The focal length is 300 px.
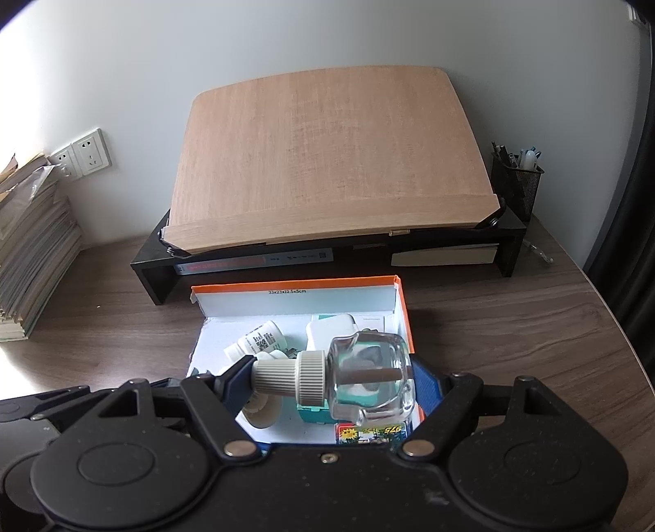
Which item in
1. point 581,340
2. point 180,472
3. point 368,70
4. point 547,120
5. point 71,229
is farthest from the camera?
point 71,229

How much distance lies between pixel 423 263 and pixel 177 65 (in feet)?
1.56

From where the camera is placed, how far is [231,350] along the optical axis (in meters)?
0.27

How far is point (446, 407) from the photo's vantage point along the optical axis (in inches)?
2.83

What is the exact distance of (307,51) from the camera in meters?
0.34

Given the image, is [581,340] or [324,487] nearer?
[324,487]

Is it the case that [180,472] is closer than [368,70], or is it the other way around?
[180,472]

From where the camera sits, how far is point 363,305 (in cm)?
31.8

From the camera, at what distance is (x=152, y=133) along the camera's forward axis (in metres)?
0.41

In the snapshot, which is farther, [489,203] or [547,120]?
[547,120]

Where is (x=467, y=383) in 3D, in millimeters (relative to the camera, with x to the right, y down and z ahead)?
(43, 30, 85)

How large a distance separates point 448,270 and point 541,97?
1.244 ft

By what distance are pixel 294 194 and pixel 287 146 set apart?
69 mm

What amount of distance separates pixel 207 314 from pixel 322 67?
0.38 meters

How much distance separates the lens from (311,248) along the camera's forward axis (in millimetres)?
318

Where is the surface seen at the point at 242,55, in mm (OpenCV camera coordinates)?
(-128, -341, 340)

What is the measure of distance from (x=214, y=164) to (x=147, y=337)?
23.1 centimetres

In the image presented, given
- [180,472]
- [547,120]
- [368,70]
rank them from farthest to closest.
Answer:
[547,120] > [368,70] > [180,472]

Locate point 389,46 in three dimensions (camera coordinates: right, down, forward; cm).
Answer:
(8.8, -34.9, 33.6)

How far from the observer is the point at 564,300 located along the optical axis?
0.30 m

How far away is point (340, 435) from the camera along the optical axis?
0.703 ft

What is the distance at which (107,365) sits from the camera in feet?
0.99

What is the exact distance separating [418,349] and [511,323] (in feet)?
0.38
